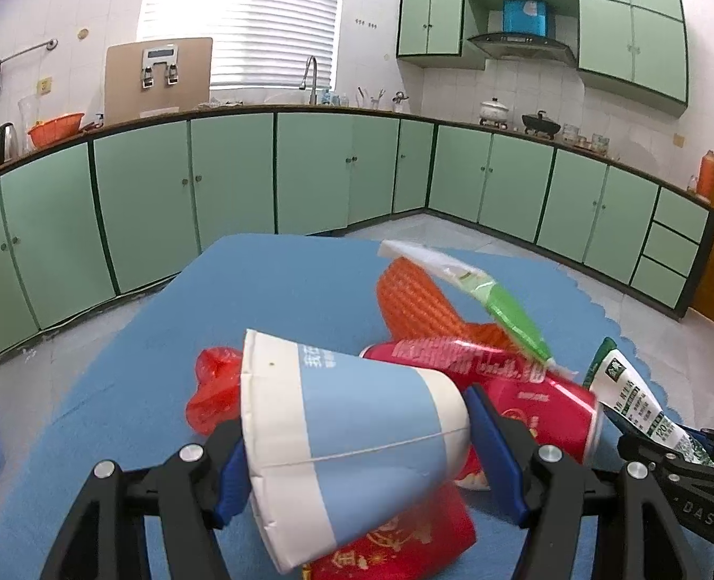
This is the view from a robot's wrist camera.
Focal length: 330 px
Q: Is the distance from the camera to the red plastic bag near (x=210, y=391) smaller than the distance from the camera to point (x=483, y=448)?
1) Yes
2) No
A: 2
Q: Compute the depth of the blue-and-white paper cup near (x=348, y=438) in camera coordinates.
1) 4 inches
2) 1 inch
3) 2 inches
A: 1
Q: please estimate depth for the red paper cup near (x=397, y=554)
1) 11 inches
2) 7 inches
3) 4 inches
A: 3
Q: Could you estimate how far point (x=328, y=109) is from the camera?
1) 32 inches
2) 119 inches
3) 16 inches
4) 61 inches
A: 4
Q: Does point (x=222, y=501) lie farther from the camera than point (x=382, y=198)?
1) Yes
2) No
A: 2
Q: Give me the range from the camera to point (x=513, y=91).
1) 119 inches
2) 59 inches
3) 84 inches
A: 3
